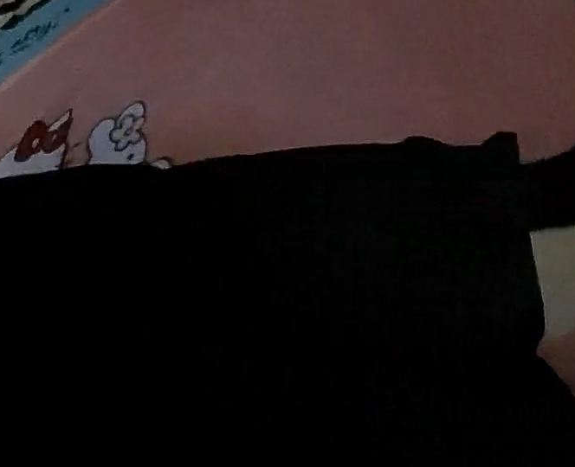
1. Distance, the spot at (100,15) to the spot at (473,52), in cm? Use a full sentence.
In the real scene, the spot at (100,15) and the spot at (473,52) are separated by 53.8 cm, point to point.
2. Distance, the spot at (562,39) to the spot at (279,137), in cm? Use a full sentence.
In the real scene, the spot at (562,39) and the spot at (279,137) are separated by 17.9 cm, point to point.
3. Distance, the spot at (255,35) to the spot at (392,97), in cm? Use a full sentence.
In the real scene, the spot at (255,35) and the spot at (392,97) are separated by 16.2 cm, point to point.
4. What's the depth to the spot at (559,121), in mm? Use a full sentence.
The range from the camera to the spot at (559,121) is 226 mm.
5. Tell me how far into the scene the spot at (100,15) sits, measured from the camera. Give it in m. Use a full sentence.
The z-distance from the camera to the spot at (100,15) is 0.639 m.
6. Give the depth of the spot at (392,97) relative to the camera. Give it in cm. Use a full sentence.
Looking through the camera, the spot at (392,97) is about 29.0 cm away.
